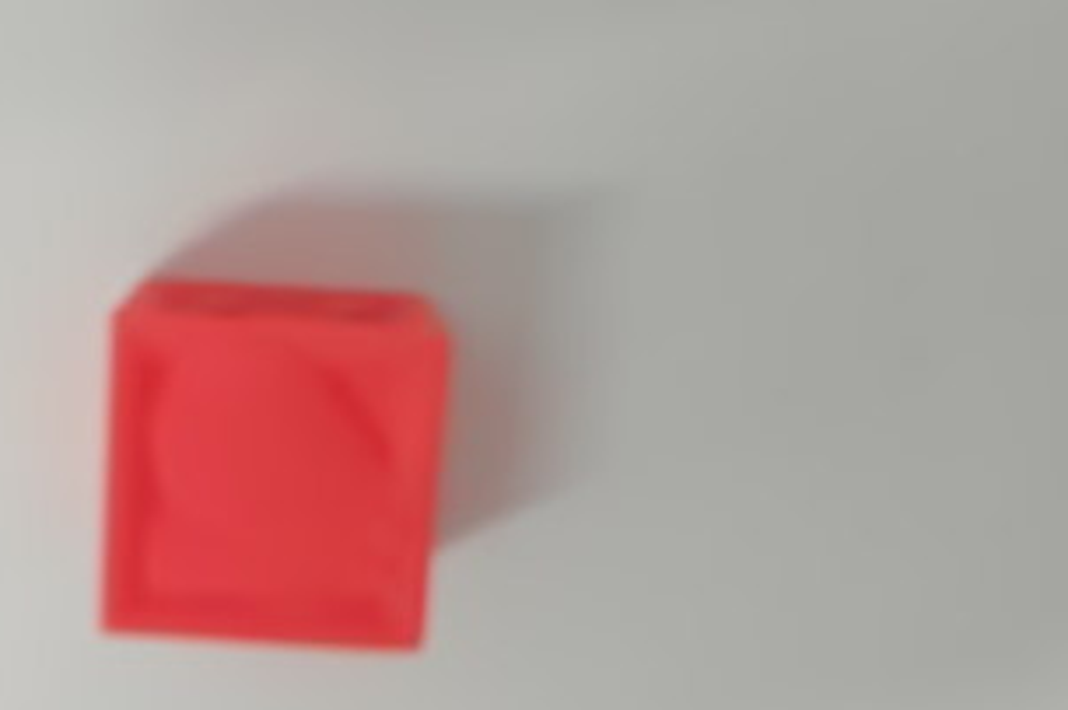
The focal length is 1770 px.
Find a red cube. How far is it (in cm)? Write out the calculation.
Location: (274, 452)
Edges: (112, 453), (440, 474)
Size in pixels = √((440 - 112)² + (474 - 453)²) = 329 px
Real size ≈ 5.3 cm
Depth = focal length · real size / size in pixels = 1770 · 5.3 / 329 = 28.5 cm
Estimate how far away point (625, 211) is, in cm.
32.5
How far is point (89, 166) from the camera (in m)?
0.32
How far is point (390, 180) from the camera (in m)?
0.32
